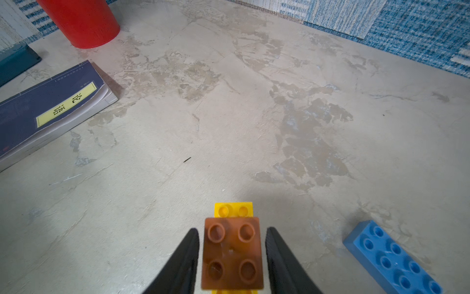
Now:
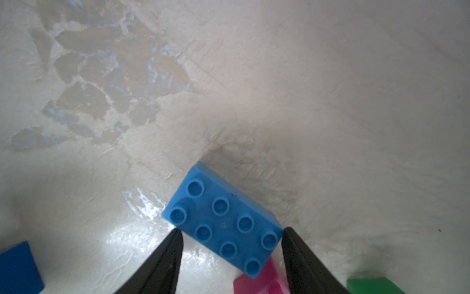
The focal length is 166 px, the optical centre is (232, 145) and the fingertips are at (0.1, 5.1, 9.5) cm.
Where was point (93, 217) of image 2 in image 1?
[289, 229]
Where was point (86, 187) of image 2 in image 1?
[287, 210]
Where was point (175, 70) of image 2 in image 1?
[340, 165]
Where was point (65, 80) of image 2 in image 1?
[286, 156]
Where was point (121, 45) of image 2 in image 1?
[314, 148]
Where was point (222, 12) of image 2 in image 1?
[364, 146]
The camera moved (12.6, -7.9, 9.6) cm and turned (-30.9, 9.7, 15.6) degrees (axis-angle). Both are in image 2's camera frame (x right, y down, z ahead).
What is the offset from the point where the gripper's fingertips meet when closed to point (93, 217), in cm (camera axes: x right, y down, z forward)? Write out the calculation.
In image 1: (289, 229)
Lens distortion: small
Without the rotation = (289, 229) rotated by (30.9, -9.7, -15.6) degrees = (262, 121)
Disparity in x = 262 - 93 = 169 px
Pixels from centre = 262 - 232 = 30 px
Depth = (focal length * move right - pixels from centre * move ahead) / disparity = (166 * 12.6 - 30 * 9.6) / 169 = (2091.6 - 288) / 169 = 1803.6 / 169 = 10.7 cm
Right of the camera: about -9.0 cm
Down from the camera: about 4.4 cm
Offset = (right, down, depth) - fingertips = (-9.0, 4.4, 10.7) - (0.1, 5.1, 9.5) = (-9.1, -0.7, 1.2) cm
Is that point where the fingertips would close? no
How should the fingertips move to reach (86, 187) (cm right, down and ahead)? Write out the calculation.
In image 1: (287, 210)
Lens distortion: small
Without the rotation = (287, 210) rotated by (30.9, -9.7, -15.6) degrees = (258, 105)
Disparity in x = 258 - 86 = 172 px
Pixels from centre = 258 - 232 = 26 px
Depth = (focal length * move right - pixels from centre * move ahead) / disparity = (166 * 12.6 - 26 * 9.6) / 172 = (2091.6 - 249.6) / 172 = 1842 / 172 = 10.7 cm
Right of the camera: about -9.5 cm
Down from the camera: about 2.5 cm
Offset = (right, down, depth) - fingertips = (-9.5, 2.5, 10.7) - (0.1, 5.1, 9.5) = (-9.6, -2.6, 1.2) cm
Is that point where the fingertips would close? no
